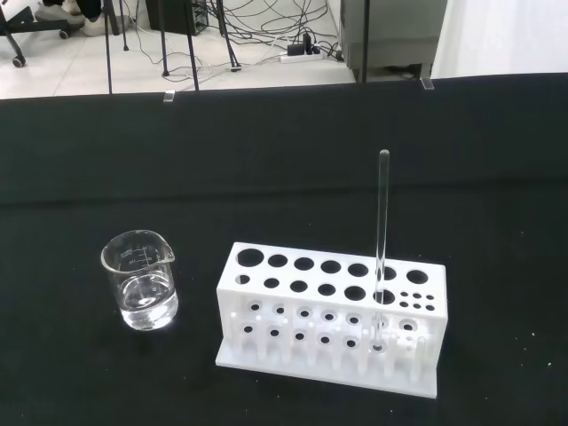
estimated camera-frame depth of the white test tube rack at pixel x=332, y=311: 53.9cm
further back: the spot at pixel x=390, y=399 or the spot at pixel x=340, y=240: the spot at pixel x=340, y=240
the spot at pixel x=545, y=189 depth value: 79.4cm
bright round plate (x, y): not in frame
